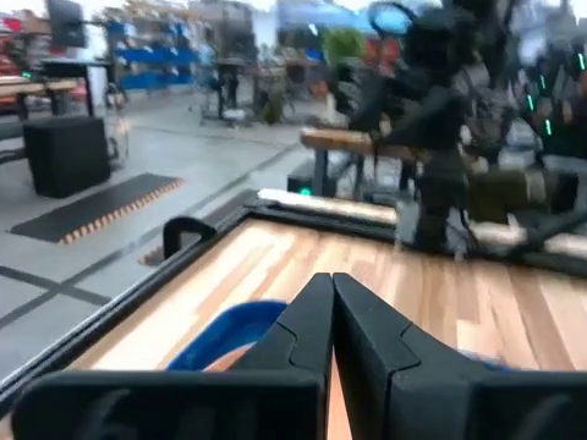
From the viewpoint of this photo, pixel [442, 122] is 36 cm away.
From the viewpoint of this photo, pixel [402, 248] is 74 cm away.
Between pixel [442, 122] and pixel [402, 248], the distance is 41 cm.
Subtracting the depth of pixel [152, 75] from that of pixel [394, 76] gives -523 cm.
